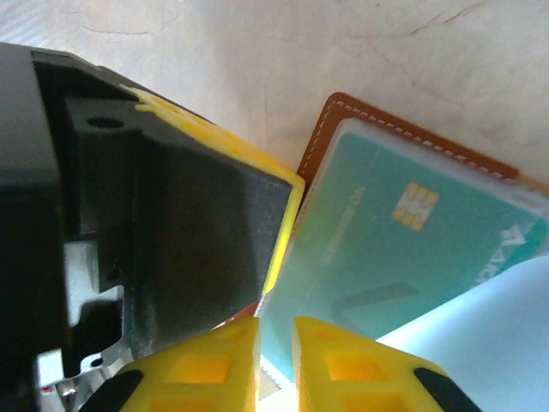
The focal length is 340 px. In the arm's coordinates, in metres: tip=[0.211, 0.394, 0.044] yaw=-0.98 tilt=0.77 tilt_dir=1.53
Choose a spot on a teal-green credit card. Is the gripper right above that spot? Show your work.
Teal-green credit card: pixel (403, 227)
Spot straight below the gripper: (314, 313)
Error right in the picture ~ 0.029 m
Error up in the picture ~ 0.030 m
Picture right, in the arm's axes = (cos(yaw), sin(yaw)) = (cos(-0.98), sin(-0.98)) = (0.557, -0.830)
Picture up, in the arm's axes = (-sin(yaw), cos(yaw)) = (0.830, 0.557)
Move = error right * picture right + error up * picture up = 0.029 * (0.557, -0.830) + 0.030 * (0.830, 0.557) = (0.041, -0.007) m
Target = tip + move = (0.211, 0.394) + (0.041, -0.007) = (0.252, 0.387) m
Length of the move = sqrt(0.041**2 + (-0.007)**2) = 0.042 m
Lined up (within 0.02 m)? 0.042 >= 0.02, so no
